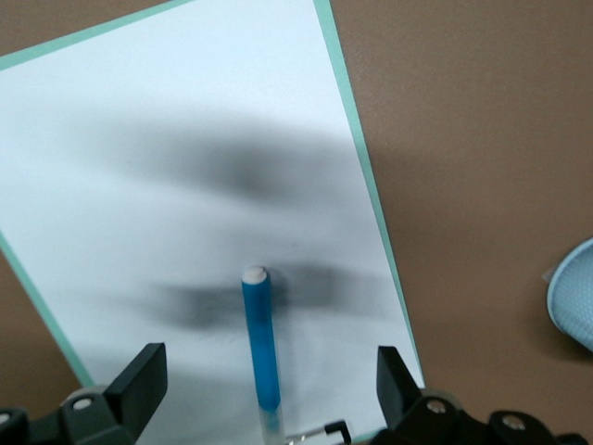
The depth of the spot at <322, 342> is 24.2 cm.
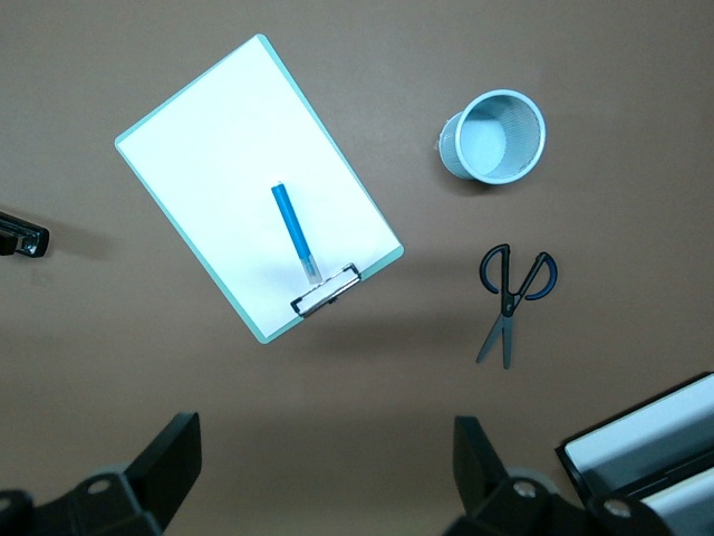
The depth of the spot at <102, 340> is 56.2 cm.
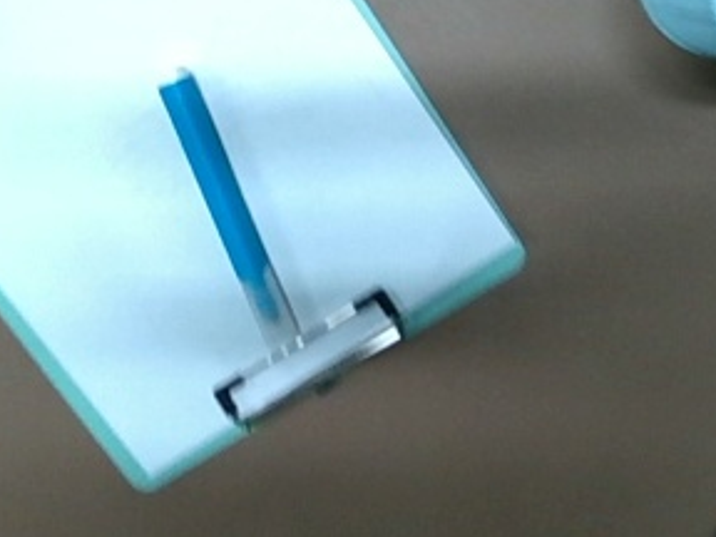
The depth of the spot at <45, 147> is 42.6 cm.
